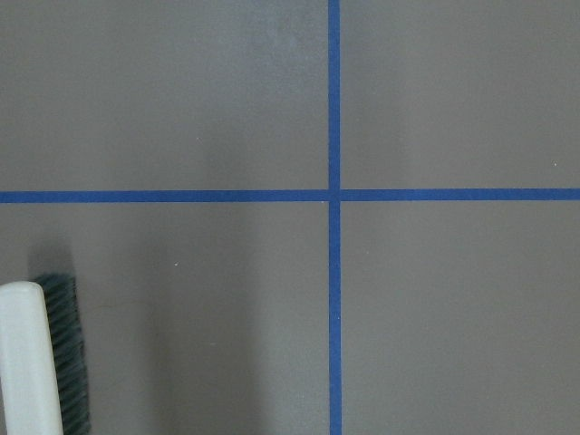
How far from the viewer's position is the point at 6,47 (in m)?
0.355

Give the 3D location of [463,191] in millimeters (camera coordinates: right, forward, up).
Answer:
(145, 352, 21)

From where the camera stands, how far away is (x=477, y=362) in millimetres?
350

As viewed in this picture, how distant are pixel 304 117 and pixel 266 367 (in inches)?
8.37

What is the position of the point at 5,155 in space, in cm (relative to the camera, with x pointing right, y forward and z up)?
(-24.1, 35.3, 5.1)

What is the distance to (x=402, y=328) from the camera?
35.1 centimetres

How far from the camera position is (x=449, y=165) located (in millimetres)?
353

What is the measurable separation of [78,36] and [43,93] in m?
0.057

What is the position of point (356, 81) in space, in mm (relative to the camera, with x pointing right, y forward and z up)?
(55, 354, 114)

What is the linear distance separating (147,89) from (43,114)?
90 millimetres

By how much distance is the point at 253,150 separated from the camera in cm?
35.3

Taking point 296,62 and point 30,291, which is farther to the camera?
point 296,62

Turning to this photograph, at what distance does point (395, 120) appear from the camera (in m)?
0.354

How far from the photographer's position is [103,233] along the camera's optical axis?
352mm

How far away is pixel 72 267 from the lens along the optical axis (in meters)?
0.352

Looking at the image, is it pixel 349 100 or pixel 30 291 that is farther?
pixel 349 100

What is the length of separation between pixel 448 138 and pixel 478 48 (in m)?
0.081

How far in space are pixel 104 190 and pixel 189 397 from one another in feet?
0.615

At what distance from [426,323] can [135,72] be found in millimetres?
324

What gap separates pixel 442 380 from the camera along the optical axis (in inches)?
13.79
